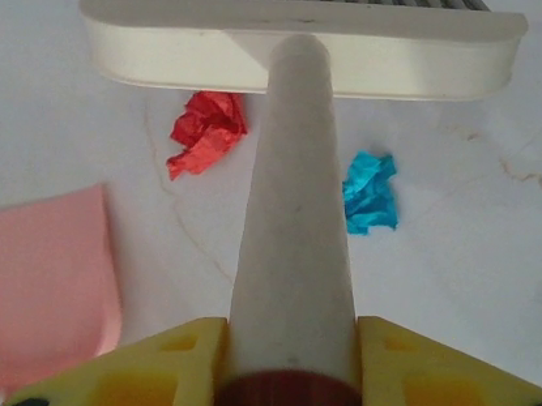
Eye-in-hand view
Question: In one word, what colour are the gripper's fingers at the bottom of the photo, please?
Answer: Yellow

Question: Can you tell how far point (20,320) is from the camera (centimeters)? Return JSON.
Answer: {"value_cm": 41.1}

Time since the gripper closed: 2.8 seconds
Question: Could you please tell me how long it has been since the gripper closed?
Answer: It has been 2.8 seconds since the gripper closed.

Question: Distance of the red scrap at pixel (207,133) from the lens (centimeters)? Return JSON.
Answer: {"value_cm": 29.8}

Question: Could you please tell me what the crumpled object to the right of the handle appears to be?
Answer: A crumpled blue paper scrap

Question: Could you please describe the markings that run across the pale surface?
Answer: Thin brownish crack-like lines

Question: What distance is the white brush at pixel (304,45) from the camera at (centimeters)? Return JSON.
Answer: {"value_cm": 15.0}

